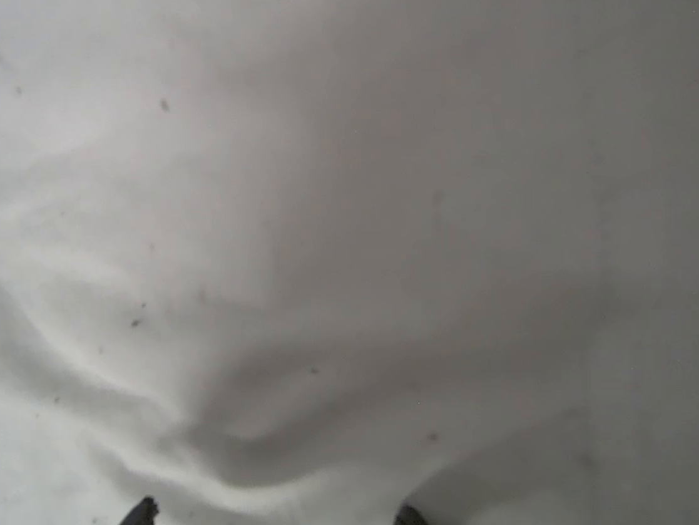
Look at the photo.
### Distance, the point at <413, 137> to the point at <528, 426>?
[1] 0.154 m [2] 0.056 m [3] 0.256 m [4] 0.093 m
2

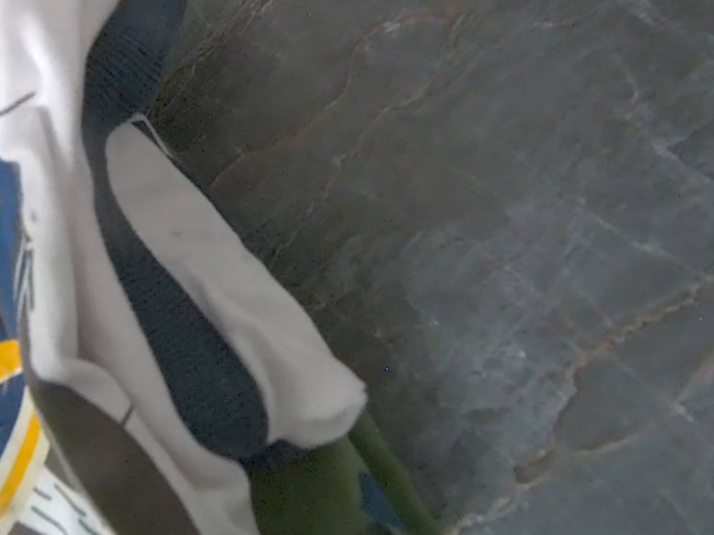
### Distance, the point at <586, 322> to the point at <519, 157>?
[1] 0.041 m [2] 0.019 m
1

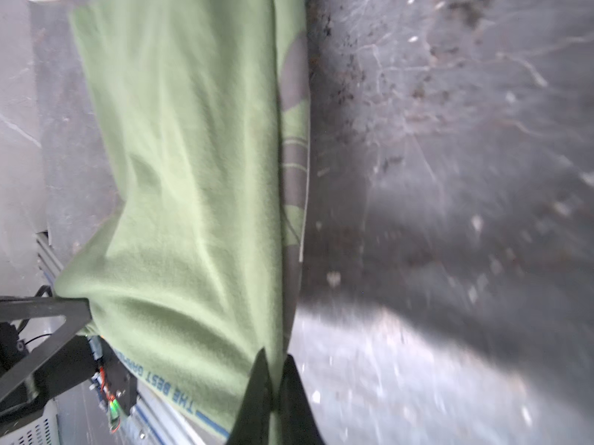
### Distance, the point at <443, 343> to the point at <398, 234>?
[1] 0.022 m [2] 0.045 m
2

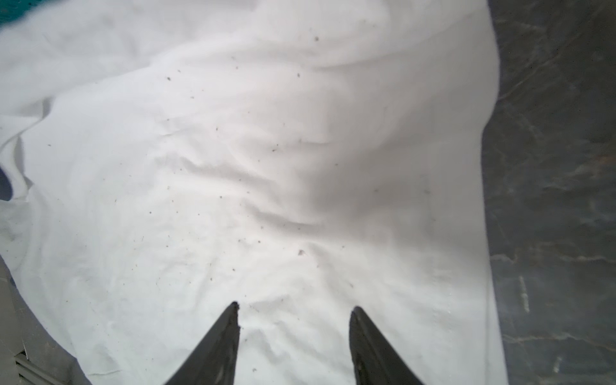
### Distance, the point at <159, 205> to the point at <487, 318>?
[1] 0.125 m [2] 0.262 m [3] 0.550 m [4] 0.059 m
2

